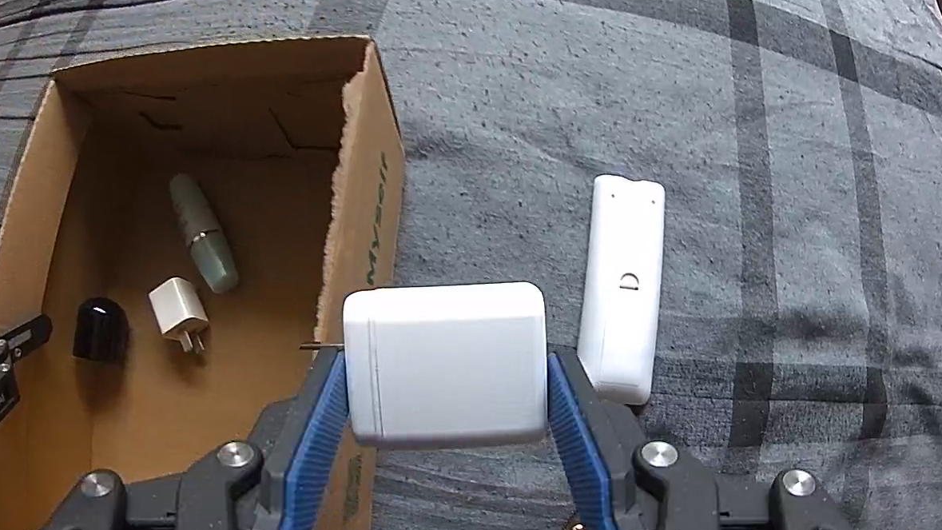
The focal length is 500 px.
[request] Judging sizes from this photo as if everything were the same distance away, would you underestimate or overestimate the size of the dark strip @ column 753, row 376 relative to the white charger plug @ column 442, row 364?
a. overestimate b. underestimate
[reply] b
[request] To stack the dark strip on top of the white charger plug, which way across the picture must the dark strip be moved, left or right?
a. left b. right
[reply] a
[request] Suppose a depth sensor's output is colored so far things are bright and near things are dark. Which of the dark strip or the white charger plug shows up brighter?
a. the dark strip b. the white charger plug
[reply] a
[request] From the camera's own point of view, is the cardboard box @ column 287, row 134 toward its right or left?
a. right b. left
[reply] b
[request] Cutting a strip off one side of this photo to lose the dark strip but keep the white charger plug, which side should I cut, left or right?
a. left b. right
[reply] b
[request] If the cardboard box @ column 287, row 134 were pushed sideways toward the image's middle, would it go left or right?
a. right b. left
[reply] a
